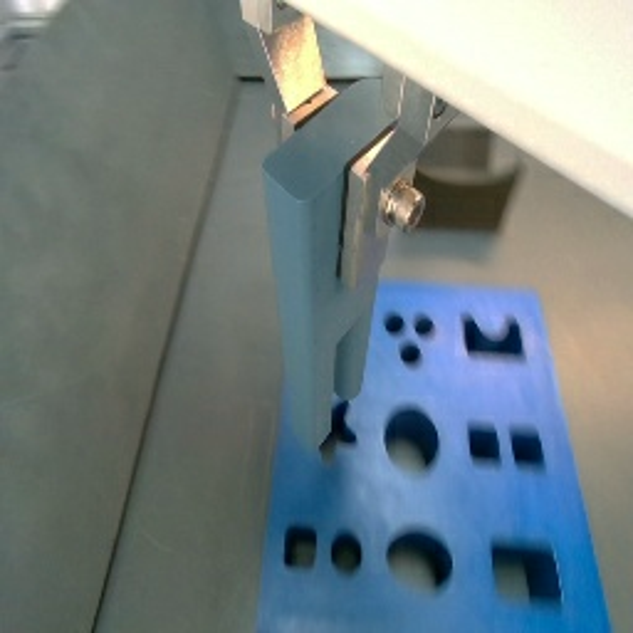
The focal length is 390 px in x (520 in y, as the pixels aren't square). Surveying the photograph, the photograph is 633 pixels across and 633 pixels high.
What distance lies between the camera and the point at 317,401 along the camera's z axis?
0.203 metres

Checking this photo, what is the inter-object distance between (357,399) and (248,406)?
0.115 metres

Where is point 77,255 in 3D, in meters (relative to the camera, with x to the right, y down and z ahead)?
(-0.216, -0.044, 0.359)

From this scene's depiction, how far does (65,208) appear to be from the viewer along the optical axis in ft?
1.184

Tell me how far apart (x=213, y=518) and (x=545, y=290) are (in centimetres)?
38.0

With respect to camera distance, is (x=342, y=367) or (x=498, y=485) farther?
(x=498, y=485)

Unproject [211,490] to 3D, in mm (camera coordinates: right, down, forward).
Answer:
(-87, 115, 346)

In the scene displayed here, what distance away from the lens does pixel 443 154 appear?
48.6cm

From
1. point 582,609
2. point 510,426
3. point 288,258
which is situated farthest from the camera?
point 510,426

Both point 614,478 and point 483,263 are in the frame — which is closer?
point 614,478

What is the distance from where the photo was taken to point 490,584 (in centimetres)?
25.9

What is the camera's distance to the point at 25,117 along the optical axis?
35.8 centimetres

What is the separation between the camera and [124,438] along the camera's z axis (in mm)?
351

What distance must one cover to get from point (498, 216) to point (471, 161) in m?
0.075

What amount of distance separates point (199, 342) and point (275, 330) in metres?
0.082

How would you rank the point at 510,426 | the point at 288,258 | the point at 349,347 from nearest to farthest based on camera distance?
the point at 288,258 < the point at 349,347 < the point at 510,426

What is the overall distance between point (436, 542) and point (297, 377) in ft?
0.543

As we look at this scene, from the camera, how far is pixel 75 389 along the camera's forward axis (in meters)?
0.330

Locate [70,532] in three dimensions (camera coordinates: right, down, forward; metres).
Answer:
(-0.188, 0.126, 0.302)

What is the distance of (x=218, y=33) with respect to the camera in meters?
0.610

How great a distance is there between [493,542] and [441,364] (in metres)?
0.108

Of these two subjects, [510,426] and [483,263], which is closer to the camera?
[510,426]

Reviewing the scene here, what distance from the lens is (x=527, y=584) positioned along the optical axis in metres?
0.297
